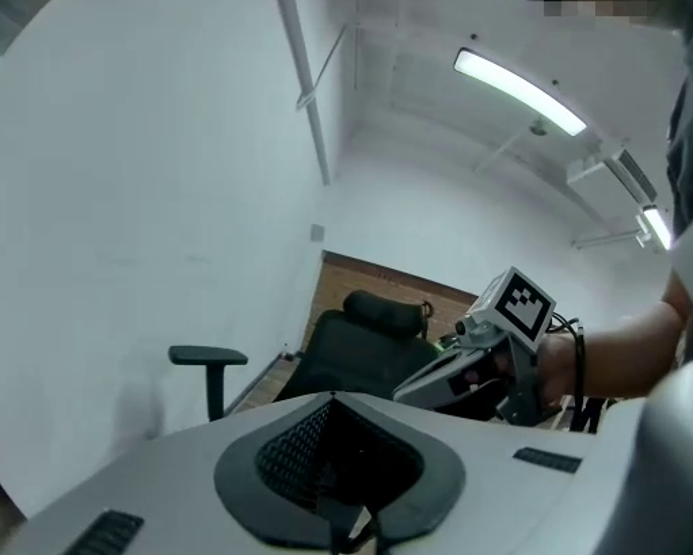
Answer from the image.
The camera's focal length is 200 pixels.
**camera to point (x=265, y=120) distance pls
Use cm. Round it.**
80 centimetres

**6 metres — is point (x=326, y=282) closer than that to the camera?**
yes

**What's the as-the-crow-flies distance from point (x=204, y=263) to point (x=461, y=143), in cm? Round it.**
318 centimetres

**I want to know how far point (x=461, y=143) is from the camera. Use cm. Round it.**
234 centimetres

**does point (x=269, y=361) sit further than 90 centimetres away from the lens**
yes

